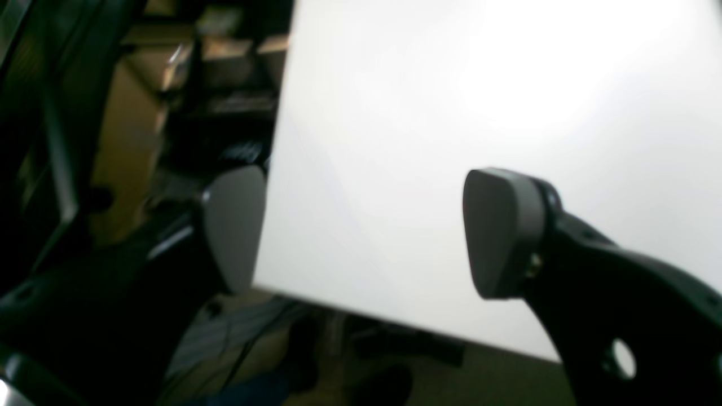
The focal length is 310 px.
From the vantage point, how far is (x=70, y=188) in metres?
0.33

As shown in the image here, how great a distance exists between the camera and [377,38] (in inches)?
11.81

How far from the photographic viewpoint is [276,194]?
32.9cm

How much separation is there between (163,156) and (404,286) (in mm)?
1083

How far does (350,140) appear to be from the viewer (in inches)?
11.84

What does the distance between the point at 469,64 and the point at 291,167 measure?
19.6 centimetres

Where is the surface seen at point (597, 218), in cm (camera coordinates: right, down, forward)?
(16.4, 0.9, 21.7)

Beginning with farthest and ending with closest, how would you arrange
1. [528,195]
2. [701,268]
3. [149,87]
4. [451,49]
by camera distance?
[149,87], [451,49], [701,268], [528,195]

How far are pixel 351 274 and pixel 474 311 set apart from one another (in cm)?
11.1

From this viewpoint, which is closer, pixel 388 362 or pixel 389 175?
pixel 389 175

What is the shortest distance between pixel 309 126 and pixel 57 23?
1.198 ft

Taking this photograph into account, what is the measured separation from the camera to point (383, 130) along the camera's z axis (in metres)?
0.29

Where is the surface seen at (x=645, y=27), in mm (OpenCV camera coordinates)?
(197, -127, 213)

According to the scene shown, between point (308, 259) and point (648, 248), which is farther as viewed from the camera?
point (308, 259)

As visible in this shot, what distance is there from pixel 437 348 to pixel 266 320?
51.5cm

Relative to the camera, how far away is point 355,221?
290mm

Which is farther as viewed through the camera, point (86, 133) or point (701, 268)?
point (86, 133)

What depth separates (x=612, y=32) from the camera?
0.22 metres

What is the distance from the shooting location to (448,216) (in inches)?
10.14

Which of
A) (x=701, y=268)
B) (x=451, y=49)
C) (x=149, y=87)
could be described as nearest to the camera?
(x=701, y=268)

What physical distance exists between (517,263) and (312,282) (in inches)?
9.90

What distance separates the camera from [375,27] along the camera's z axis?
0.990ft

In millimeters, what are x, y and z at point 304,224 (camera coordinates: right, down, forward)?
(-64, 18, 312)
